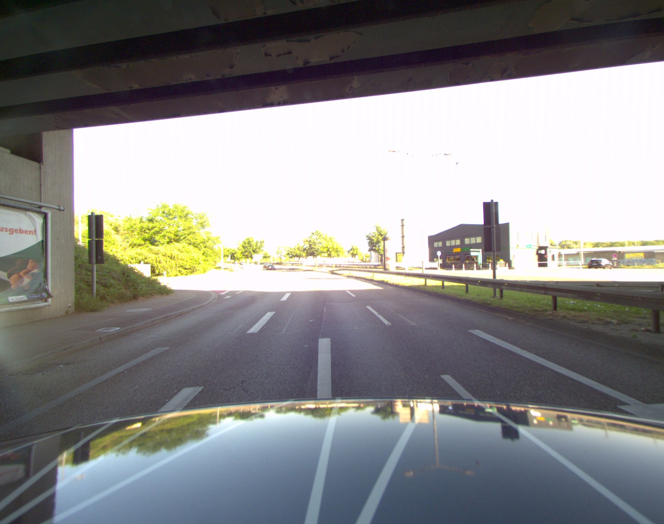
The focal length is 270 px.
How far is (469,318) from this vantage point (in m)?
7.43

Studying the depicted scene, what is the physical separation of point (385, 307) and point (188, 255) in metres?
44.5

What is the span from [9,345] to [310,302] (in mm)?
8526

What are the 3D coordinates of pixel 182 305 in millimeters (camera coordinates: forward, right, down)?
(11418, -6293, 1856)

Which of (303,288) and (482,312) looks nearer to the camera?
(482,312)

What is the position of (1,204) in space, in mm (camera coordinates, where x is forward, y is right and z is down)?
(6388, -7619, -1319)

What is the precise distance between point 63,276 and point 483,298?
1417 centimetres

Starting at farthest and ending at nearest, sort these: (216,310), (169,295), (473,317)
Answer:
(169,295)
(216,310)
(473,317)

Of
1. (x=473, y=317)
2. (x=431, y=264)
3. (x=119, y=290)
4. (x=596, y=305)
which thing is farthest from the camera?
(x=431, y=264)

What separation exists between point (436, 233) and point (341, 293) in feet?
151

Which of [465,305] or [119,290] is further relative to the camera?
[119,290]

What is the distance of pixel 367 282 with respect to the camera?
72.5ft

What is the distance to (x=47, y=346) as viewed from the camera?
5728 millimetres

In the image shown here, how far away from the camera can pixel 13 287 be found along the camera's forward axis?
23.1 feet

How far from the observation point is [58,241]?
325 inches

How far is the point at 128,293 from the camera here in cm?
1247

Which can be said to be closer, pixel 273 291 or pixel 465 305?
pixel 465 305

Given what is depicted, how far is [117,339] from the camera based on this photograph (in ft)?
21.4

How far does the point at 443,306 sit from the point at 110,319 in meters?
10.9

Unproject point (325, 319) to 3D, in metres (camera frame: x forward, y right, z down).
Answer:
(7.99, -0.17, 1.75)

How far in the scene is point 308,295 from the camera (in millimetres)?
14744

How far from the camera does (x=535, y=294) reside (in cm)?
671

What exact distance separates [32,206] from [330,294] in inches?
447
